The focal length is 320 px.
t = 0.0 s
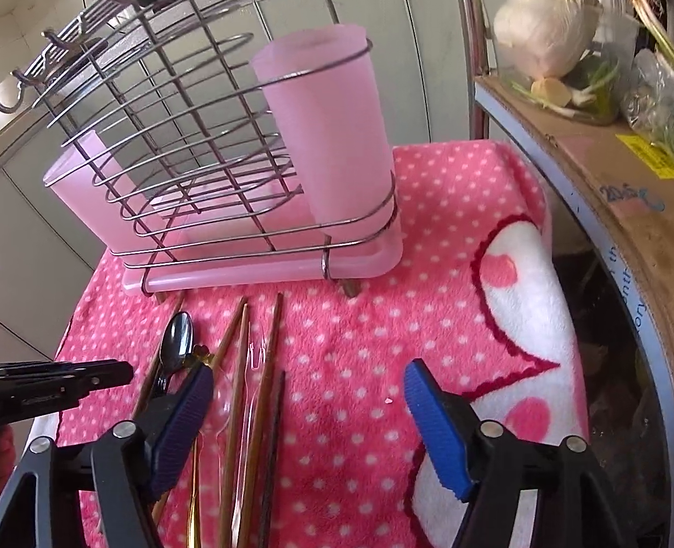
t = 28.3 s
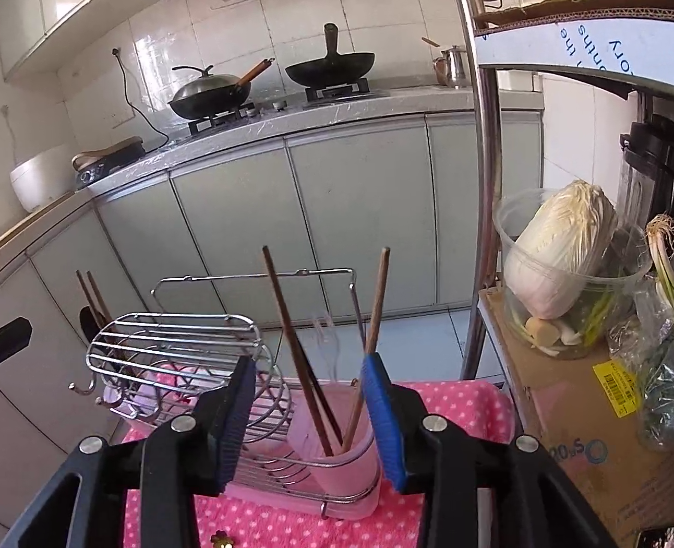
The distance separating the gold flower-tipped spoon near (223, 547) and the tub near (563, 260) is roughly 50 centimeters.
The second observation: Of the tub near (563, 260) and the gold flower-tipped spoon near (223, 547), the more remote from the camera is the tub.
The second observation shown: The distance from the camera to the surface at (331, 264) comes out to 106 centimeters.
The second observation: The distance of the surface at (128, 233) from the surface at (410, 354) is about 111 centimeters.
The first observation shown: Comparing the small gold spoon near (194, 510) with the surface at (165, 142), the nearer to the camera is the small gold spoon near (194, 510).
